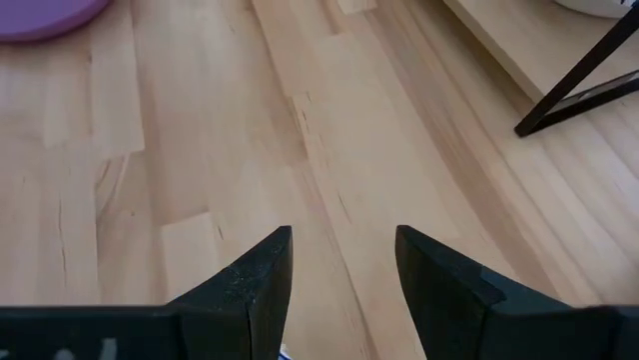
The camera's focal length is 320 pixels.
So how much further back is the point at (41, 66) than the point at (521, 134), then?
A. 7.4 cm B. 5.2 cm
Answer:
B. 5.2 cm
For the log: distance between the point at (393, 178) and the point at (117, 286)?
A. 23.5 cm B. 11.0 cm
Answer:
A. 23.5 cm
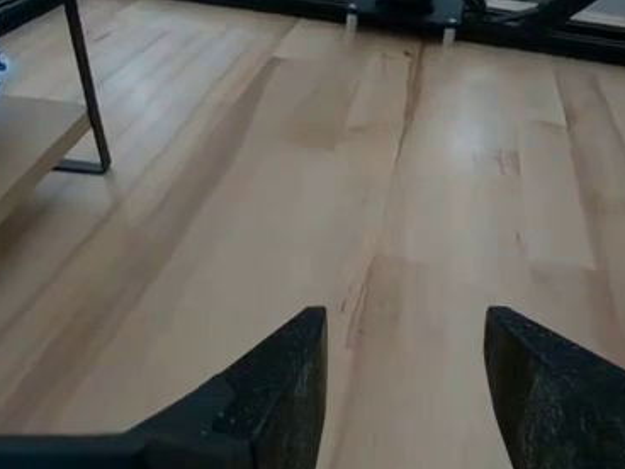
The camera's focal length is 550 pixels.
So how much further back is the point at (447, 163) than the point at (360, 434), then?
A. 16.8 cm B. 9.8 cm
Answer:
A. 16.8 cm
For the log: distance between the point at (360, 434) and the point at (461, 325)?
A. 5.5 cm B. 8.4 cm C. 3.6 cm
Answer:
B. 8.4 cm
